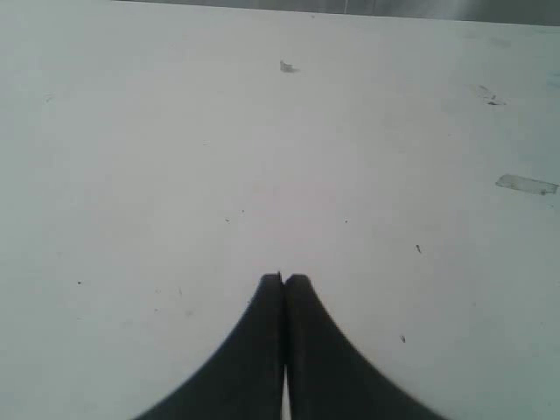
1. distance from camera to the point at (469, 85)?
Roughly 0.527 m
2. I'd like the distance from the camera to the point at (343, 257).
Roughly 0.315 m
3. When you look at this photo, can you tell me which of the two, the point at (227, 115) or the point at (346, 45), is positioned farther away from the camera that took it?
The point at (346, 45)
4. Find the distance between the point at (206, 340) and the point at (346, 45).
Roughly 0.472 m
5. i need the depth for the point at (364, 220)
Roughly 0.345 m
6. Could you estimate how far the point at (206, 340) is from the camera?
Roughly 0.263 m
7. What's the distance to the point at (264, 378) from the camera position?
Roughly 0.070 m
